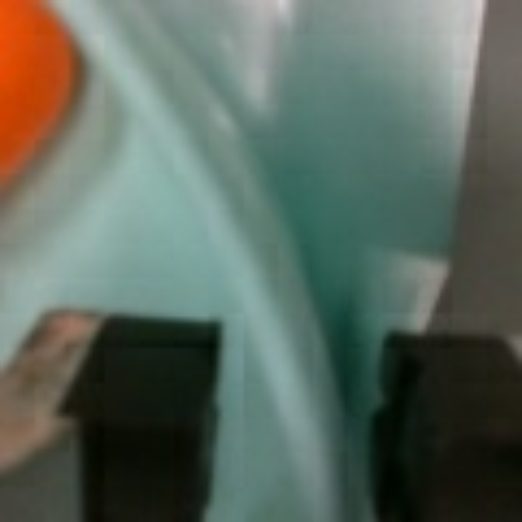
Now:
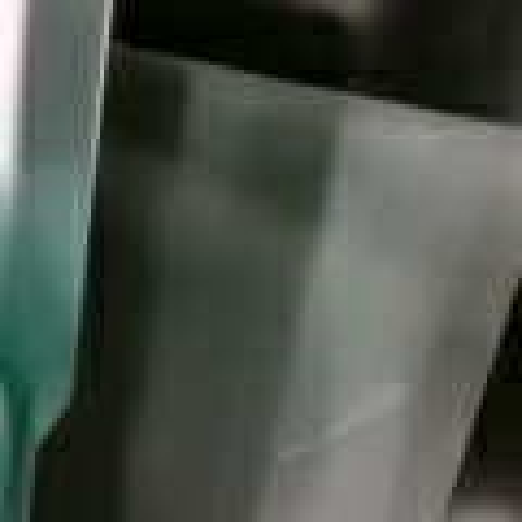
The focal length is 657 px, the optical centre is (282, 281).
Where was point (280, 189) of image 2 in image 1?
out of view
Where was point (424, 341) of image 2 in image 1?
out of view
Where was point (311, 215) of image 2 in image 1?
out of view
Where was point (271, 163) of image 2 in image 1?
out of view
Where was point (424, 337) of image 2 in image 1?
out of view
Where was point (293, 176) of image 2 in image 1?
out of view
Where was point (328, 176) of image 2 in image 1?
out of view
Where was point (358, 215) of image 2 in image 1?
out of view
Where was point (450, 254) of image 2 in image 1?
out of view
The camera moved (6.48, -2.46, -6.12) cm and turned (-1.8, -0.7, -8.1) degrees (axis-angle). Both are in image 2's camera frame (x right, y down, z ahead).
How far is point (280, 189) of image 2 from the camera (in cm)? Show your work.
Same point in image 1: out of view, so can't triangulate
Depth ~ 19.5 cm
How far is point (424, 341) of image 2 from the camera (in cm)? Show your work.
Same point in image 1: out of view, so can't triangulate
Depth ~ 18.5 cm
